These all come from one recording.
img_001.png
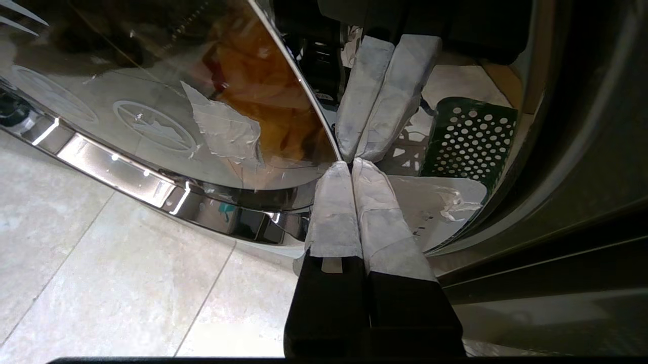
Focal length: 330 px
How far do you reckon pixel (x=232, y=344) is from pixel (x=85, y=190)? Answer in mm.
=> 603 millimeters.
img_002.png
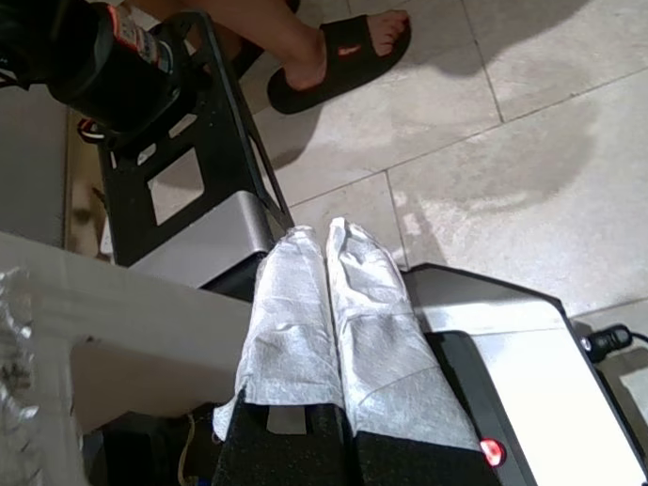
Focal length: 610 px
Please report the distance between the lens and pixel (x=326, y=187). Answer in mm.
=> 1281 millimeters.
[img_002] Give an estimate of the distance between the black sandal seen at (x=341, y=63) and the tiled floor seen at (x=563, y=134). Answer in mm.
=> 463 millimeters.
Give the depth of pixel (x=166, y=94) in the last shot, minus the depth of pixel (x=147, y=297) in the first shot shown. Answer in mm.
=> -233 millimeters.
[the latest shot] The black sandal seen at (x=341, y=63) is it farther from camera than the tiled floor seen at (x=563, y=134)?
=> Yes.
